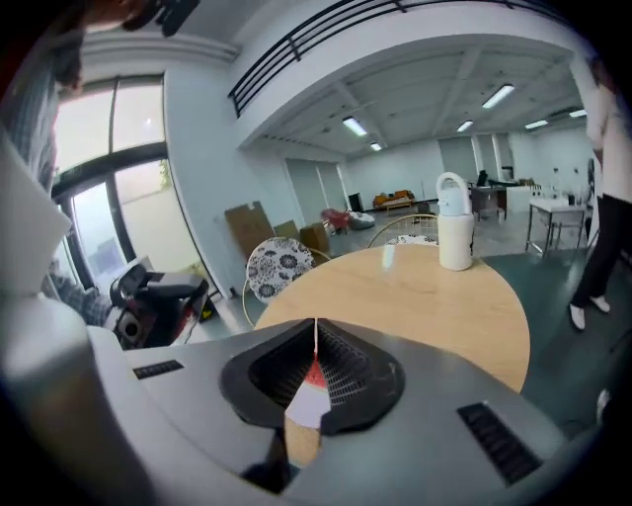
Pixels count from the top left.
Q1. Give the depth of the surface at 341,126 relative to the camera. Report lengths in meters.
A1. Looks like 2.876 meters.

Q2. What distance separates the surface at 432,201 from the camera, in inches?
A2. Somewhere near 175.7 inches.

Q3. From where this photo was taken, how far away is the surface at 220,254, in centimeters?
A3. The camera is 208.0 centimeters from the surface at 220,254.

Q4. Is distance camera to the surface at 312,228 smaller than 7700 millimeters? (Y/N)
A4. Y.

